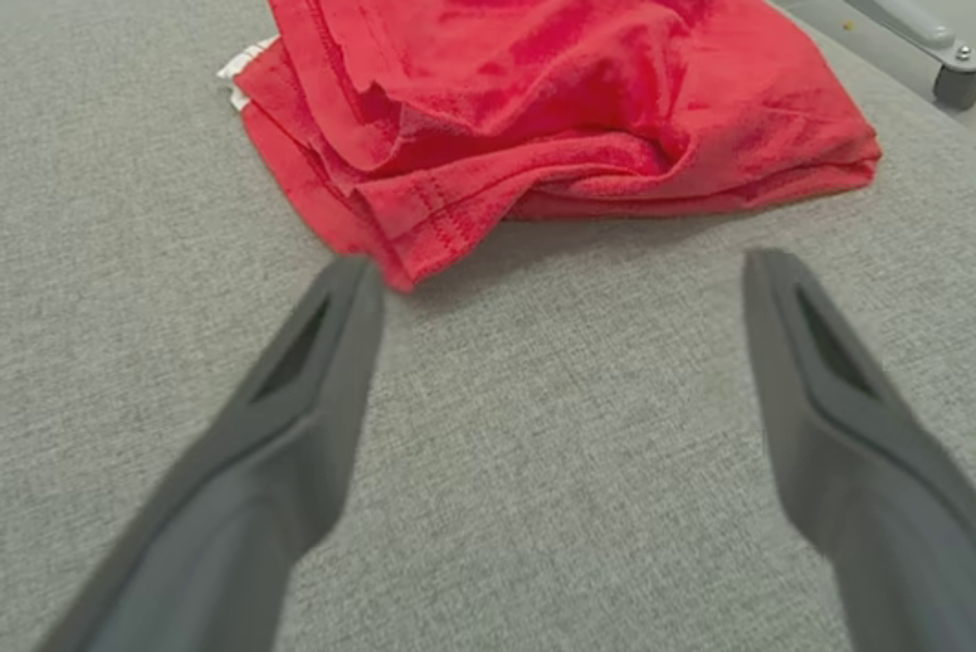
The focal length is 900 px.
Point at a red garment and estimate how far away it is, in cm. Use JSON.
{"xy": [525, 65], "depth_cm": 26.1}
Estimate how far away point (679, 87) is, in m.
0.259
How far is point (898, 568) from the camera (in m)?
0.068
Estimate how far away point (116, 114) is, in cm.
31.9
